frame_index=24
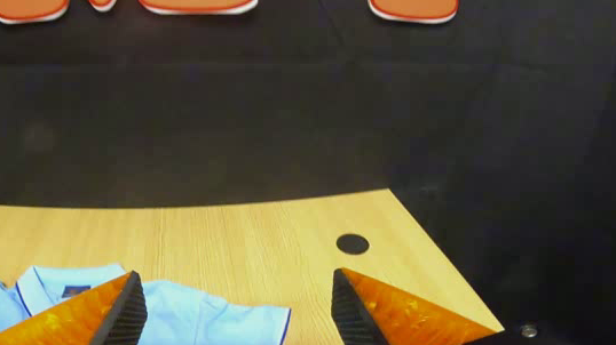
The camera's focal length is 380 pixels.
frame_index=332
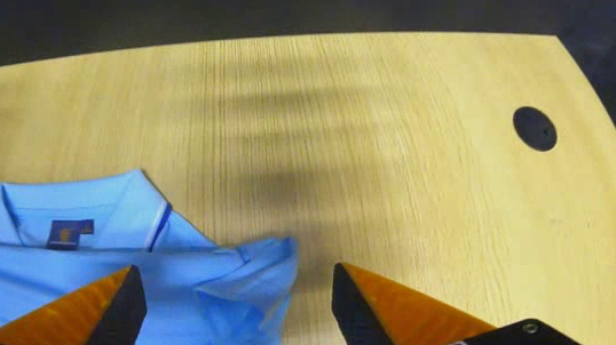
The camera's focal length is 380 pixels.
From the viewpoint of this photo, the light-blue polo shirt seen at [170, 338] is 0.207 m away.
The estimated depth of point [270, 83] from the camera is 0.336 m.
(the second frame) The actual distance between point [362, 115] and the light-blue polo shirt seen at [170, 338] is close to 0.255 m.
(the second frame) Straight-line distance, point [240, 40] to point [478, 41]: 0.290 m.
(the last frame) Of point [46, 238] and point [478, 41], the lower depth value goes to point [46, 238].
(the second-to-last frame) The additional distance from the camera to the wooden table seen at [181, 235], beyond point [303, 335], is 0.143 m.
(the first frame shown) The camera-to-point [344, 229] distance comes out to 0.605 m.
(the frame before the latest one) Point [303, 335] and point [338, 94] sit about 0.372 m from each other.
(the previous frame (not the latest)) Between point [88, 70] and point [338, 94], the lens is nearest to point [88, 70].
